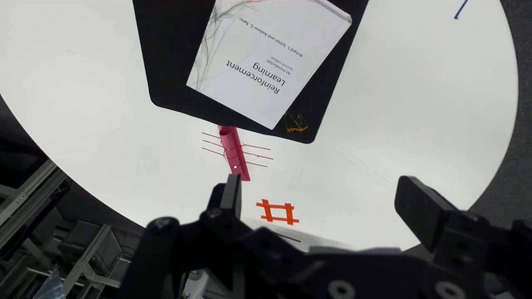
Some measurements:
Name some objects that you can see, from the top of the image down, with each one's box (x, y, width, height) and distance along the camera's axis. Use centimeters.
1. white book: [187, 0, 164, 129], 47.0 cm
2. black tray: [133, 0, 235, 143], 51.3 cm
3. pink plastic part: [218, 125, 32, 56], 66.1 cm
4. metal frame: [0, 160, 57, 65], 200.9 cm
5. metal frame: [63, 225, 58, 70], 307.1 cm
6. metal frame: [22, 238, 31, 31], 304.7 cm
7. metal frame: [0, 255, 30, 42], 406.9 cm
8. metal frame: [26, 267, 64, 21], 373.9 cm

